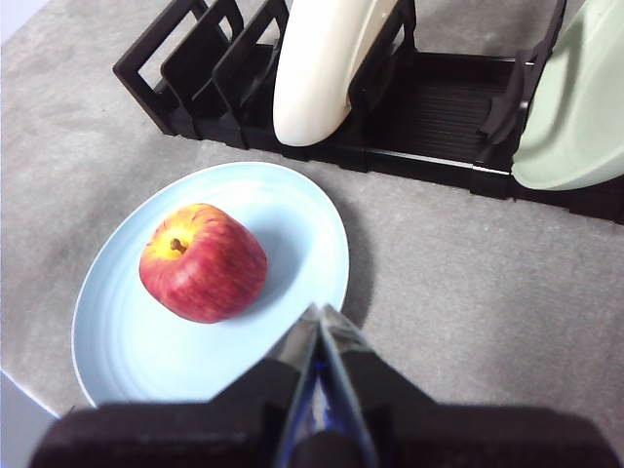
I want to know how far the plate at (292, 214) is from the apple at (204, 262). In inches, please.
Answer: 3.7
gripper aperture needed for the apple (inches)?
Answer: 2.9
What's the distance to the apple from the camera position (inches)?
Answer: 9.8
